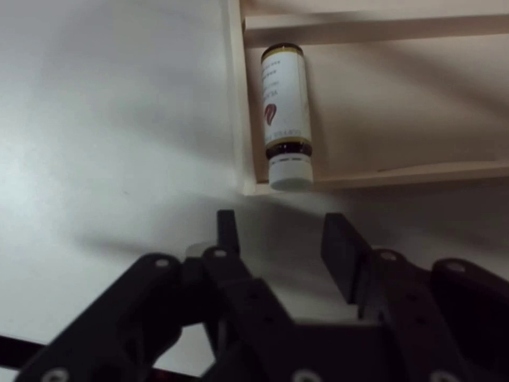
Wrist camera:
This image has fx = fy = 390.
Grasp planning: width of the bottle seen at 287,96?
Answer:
~0.025 m.
